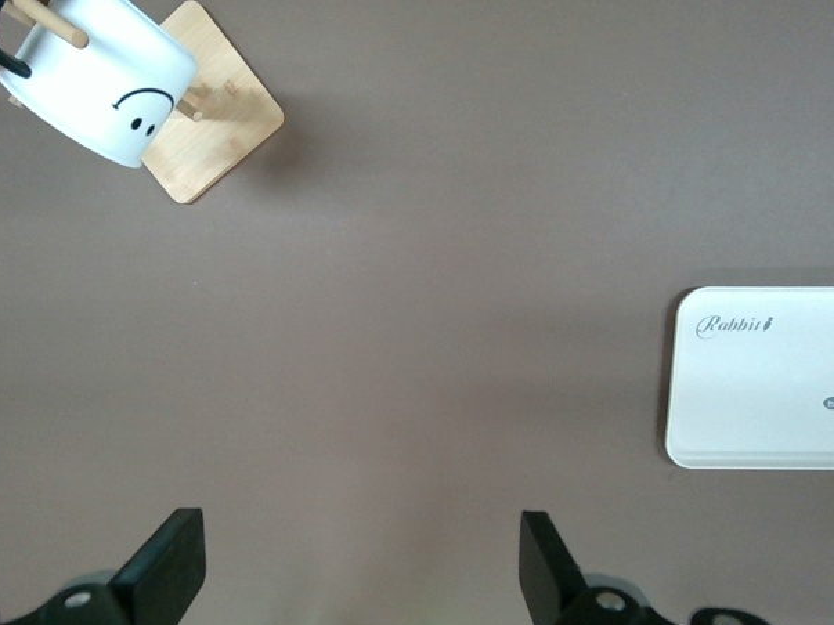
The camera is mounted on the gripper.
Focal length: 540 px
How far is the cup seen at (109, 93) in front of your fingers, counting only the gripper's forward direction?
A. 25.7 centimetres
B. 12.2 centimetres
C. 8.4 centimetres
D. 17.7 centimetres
D. 17.7 centimetres
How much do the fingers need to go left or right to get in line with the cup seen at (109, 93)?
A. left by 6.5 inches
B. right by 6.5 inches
A. left by 6.5 inches
